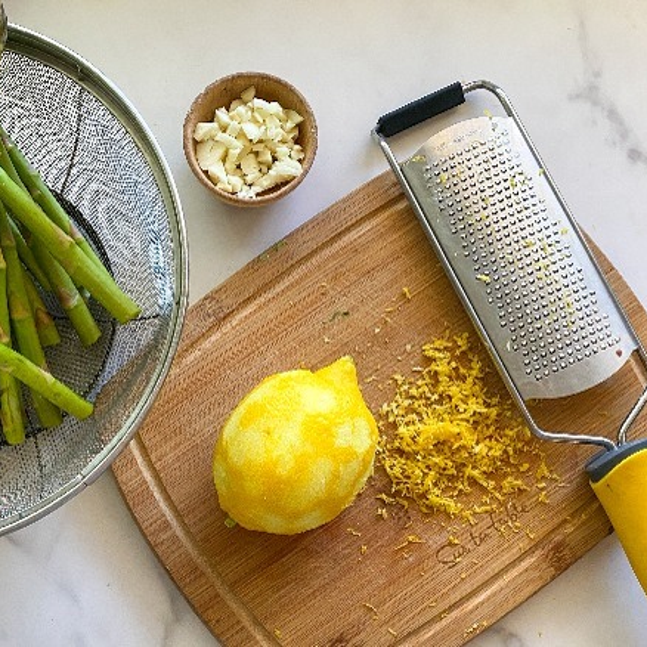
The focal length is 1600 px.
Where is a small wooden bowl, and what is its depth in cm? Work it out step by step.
Pixel: (262, 92)
Edge pixels: (201, 93), (307, 170)
Span in pixels = sqrt((307 - 201)^2 + (170 - 93)^2) = 131 px
Real span ≈ 6.2 cm
Depth = focal length * real span / span in pixels = 1600 * 6.2 / 131 = 75.7 cm
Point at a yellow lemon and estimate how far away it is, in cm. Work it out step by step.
Pixel: (296, 449)
Edge pixels: (237, 522), (356, 372)
Span in pixels = sqrt((356 - 237)^2 + (522 - 372)^2) = 191 px
Real span ≈ 8.4 cm
Depth = focal length * real span / span in pixels = 1600 * 8.4 / 191 = 70.4 cm
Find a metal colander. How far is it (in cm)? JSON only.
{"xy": [101, 372], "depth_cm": 71.9}
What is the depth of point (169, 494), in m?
0.755
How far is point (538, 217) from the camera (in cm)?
75.1
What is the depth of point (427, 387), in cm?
75.8
